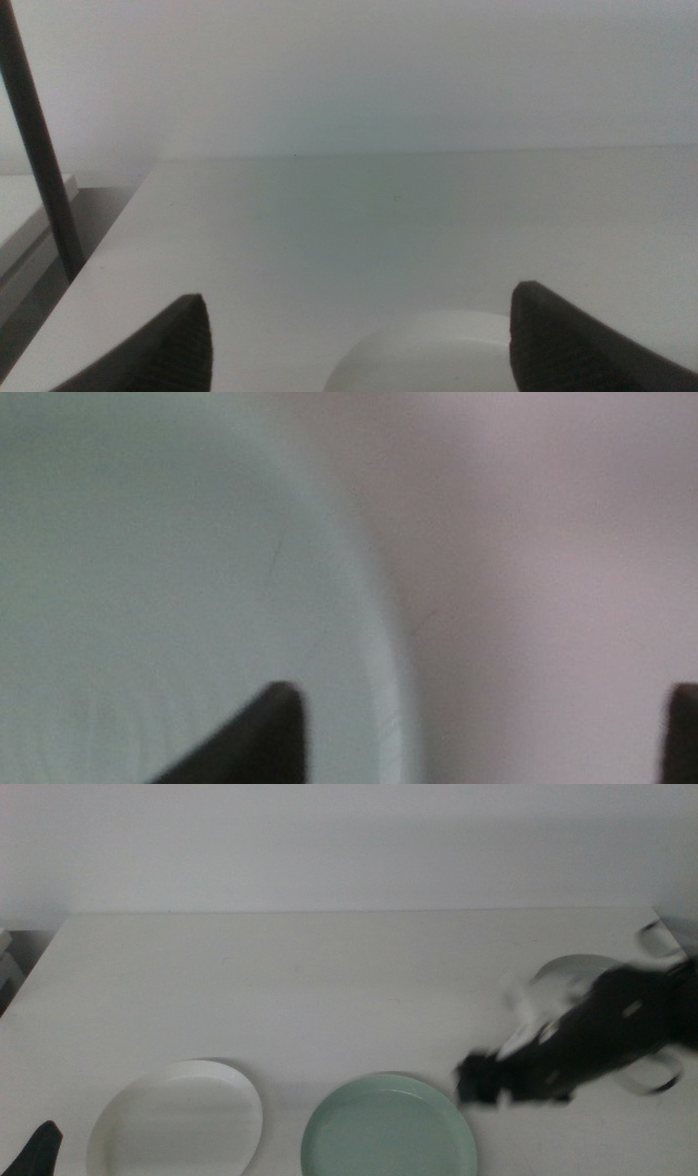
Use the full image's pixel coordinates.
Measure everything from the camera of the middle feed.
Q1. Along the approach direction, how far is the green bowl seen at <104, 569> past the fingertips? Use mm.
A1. 88 millimeters ahead.

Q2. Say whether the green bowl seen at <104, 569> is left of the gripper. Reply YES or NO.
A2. YES.

